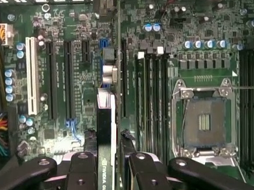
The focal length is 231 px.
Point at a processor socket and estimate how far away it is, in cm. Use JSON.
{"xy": [204, 122], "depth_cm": 26.9}
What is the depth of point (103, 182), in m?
0.13
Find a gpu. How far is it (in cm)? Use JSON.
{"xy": [106, 122], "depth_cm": 13.2}
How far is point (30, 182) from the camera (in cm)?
8.7
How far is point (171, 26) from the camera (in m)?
0.27
